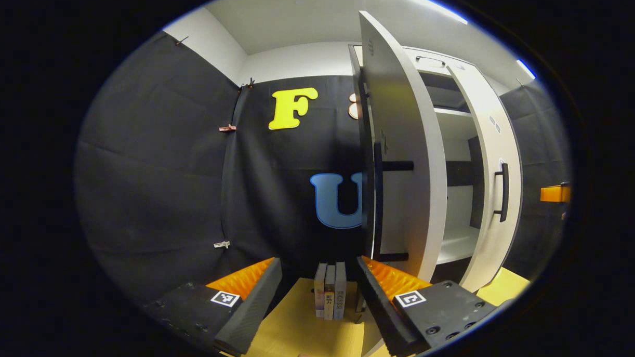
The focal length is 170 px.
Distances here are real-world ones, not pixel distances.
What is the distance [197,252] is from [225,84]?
1054 millimetres

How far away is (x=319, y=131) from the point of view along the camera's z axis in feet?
2.94

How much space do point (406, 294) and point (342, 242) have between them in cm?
82.8

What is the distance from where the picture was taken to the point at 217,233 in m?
0.69

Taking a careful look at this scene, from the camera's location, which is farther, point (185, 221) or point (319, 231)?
point (319, 231)

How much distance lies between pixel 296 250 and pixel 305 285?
233 mm

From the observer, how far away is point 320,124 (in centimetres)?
90.0

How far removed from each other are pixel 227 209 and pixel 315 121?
0.73m

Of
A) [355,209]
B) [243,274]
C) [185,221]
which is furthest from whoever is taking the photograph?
[355,209]

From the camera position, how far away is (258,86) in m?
0.95

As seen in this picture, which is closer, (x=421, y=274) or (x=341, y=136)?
(x=421, y=274)

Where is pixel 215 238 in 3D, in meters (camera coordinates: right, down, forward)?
(-0.511, 0.334, 0.666)

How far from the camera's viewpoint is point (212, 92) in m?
0.66

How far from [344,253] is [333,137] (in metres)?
0.72

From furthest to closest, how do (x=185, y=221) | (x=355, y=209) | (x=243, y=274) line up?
(x=355, y=209) > (x=185, y=221) > (x=243, y=274)

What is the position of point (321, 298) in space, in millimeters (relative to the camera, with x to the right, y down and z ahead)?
(13, 458, 425)

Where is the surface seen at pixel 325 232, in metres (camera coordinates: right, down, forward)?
(0.042, 0.323, 0.840)

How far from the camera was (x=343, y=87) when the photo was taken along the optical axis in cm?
91.8

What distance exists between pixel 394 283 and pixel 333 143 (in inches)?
33.59

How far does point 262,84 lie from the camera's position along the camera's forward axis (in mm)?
956

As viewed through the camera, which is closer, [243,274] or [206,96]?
[243,274]

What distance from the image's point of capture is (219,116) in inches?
29.58

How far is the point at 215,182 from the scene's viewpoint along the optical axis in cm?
73.5
